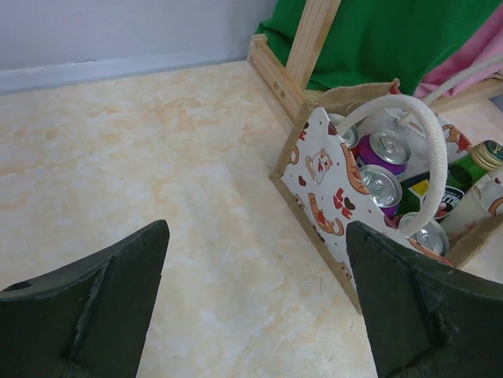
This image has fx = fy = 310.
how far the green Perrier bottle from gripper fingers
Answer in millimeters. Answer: roughly 254 millimetres
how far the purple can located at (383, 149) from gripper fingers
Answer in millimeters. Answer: roughly 265 millimetres
